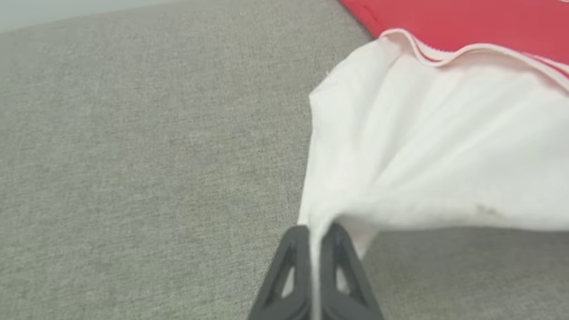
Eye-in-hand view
Prompt: Find the real distance, not the image one, between the point at (237, 31) and the point at (163, 137).
Response: Somewhere around 11.0 centimetres.

Prompt: whats closer to the camera the point at (163, 137) or the point at (459, 266)
Response: The point at (459, 266), by the look of it.

Prompt: I'm checking: the point at (284, 63) further than 60 centimetres from the camera? (yes/no)
Response: no

